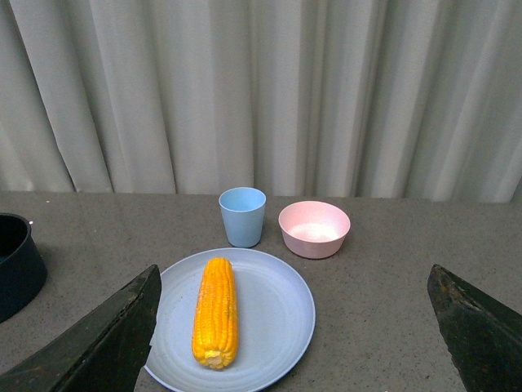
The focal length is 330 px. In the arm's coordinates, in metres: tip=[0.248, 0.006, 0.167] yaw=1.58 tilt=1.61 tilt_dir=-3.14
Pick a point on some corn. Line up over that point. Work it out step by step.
Corn: pixel (214, 332)
Going straight down, the gripper lands: below the picture
Error right in the picture ≈ -0.064 m
Error up in the picture ≈ 0.166 m
Picture right, in the arm's axes = (cos(yaw), sin(yaw)) = (cos(1.58), sin(1.58)) = (-0.009, 1.000)
Picture up, in the arm's axes = (-sin(yaw), cos(yaw)) = (-1.000, -0.009)
Move = error right × picture right + error up × picture up = -0.064 × (-0.009, 1.000) + 0.166 × (-1.000, -0.009) = (-0.165, -0.065) m
New position = tip + move = (0.248, 0.006) + (-0.165, -0.065) = (0.083, -0.059) m
Length of the move = √((-0.165)² + (-0.065)²) = 0.177 m
Already lined up (within 0.02 m)? 0.177 ≥ 0.02, so no
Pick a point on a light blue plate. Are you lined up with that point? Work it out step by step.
Light blue plate: pixel (276, 308)
Going straight down, the gripper lands: below the picture
Error right in the picture ≈ 0.004 m
Error up in the picture ≈ 0.238 m
Picture right, in the arm's axes = (cos(yaw), sin(yaw)) = (cos(1.58), sin(1.58)) = (-0.009, 1.000)
Picture up, in the arm's axes = (-sin(yaw), cos(yaw)) = (-1.000, -0.009)
Move = error right × picture right + error up × picture up = 0.004 × (-0.009, 1.000) + 0.238 × (-1.000, -0.009) = (-0.238, 0.002) m
New position = tip + move = (0.248, 0.006) + (-0.238, 0.002) = (0.010, 0.008) m
Length of the move = √((-0.238)² + 0.002²) = 0.238 m
Lined up (within 0.02 m)? 0.238 ≥ 0.02, so no
